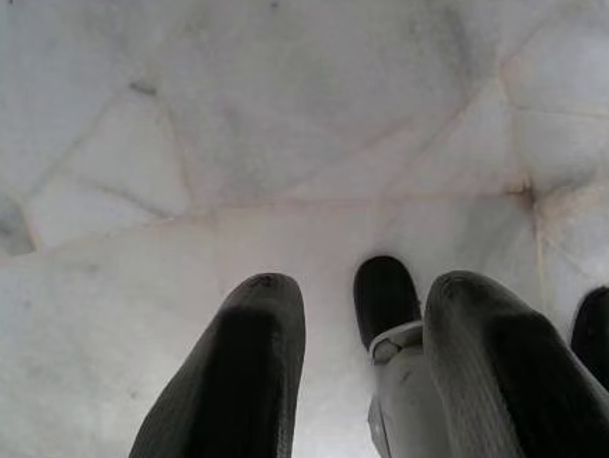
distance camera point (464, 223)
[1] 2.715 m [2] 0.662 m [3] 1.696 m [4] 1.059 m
[2] 0.662 m
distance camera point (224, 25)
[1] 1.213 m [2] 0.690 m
[2] 0.690 m
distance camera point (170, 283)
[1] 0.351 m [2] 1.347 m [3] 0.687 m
[3] 0.687 m
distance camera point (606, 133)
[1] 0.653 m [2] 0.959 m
[1] 0.653 m
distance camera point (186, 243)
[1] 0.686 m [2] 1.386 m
[1] 0.686 m
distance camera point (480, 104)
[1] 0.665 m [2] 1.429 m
[1] 0.665 m
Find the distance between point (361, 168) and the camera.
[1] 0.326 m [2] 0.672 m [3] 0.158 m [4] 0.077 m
[2] 0.672 m
